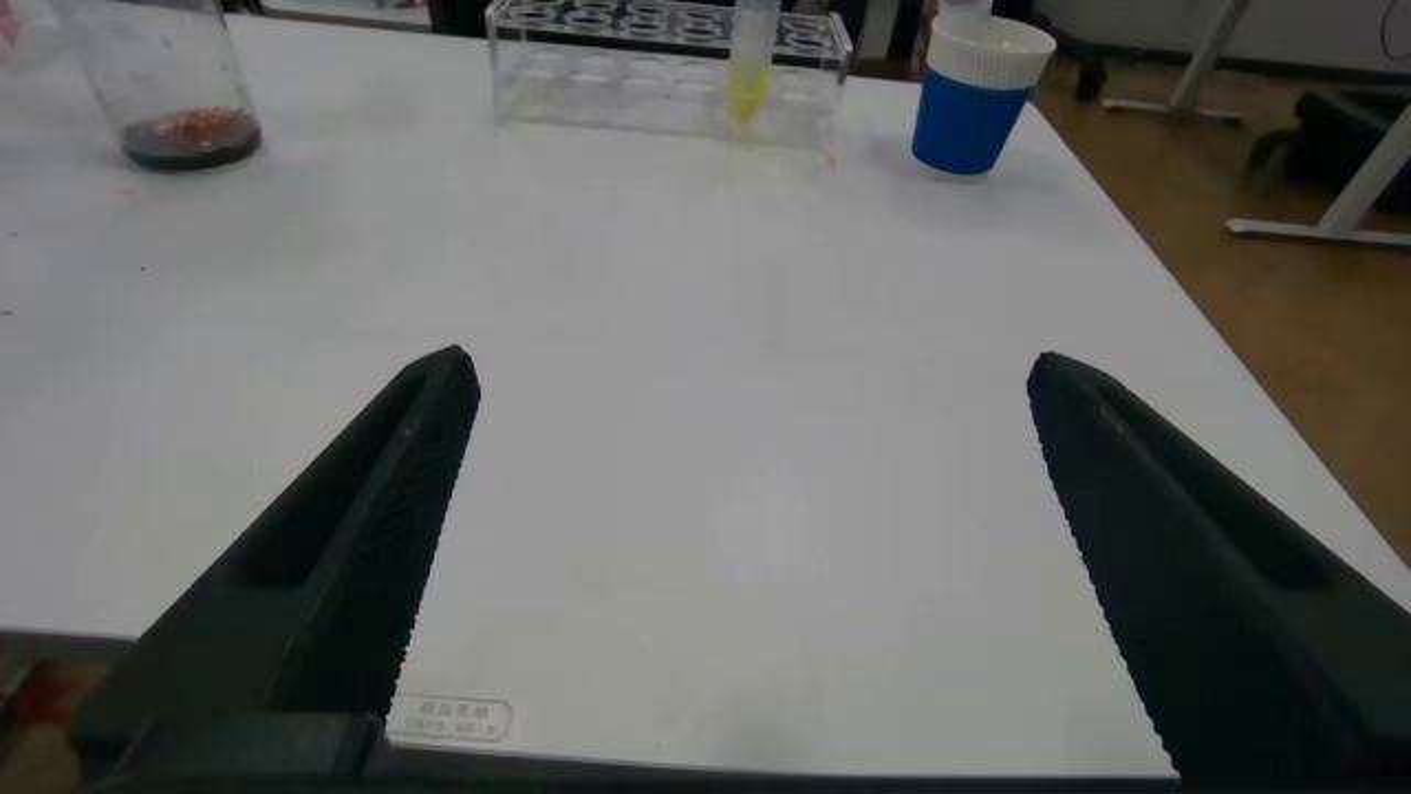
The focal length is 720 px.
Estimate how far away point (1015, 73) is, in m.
0.437
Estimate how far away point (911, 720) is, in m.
0.221
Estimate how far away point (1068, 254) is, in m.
0.438
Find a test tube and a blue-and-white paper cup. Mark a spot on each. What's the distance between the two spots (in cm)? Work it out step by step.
Test tube: at (757, 34), depth ~ 47.5 cm
Blue-and-white paper cup: at (986, 58), depth ~ 43.2 cm
Offset in the image plane ~ 14.1 cm
Depth offset = 47.5 - 43.2 = 4.3 cm
Distance = sqrt(offset in the image plane**2 + depth offset**2) = sqrt(14.1**2 + 4.3**2) = 14.7 cm
